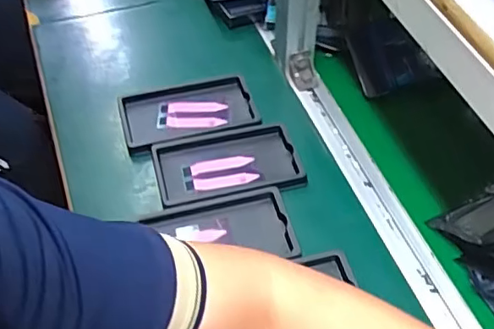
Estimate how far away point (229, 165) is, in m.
0.606
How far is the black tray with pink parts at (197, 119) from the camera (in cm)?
65.8
